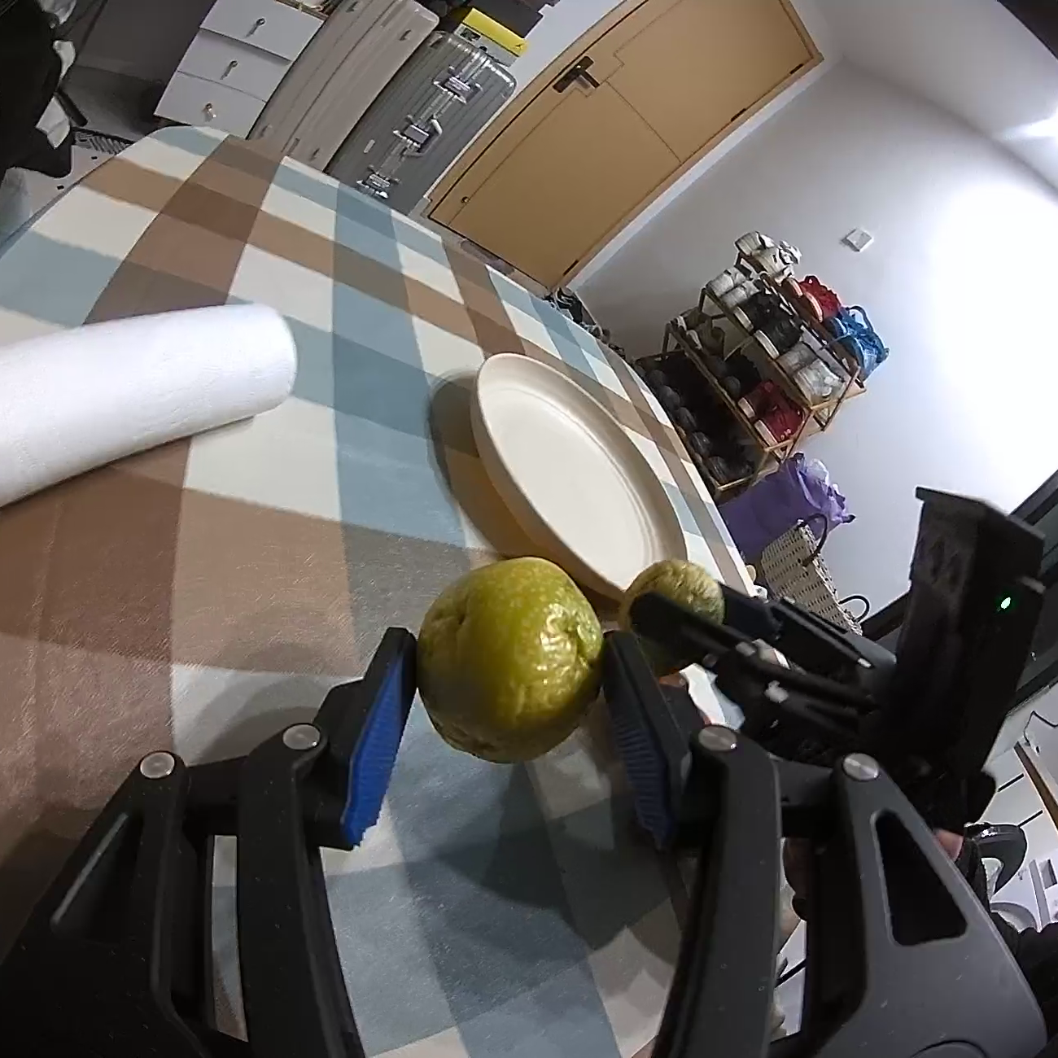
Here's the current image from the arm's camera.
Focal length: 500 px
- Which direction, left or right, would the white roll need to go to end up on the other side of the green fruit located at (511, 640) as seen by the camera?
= right
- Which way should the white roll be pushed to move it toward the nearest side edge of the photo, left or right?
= left
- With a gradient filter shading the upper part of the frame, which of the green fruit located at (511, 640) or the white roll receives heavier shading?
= the white roll
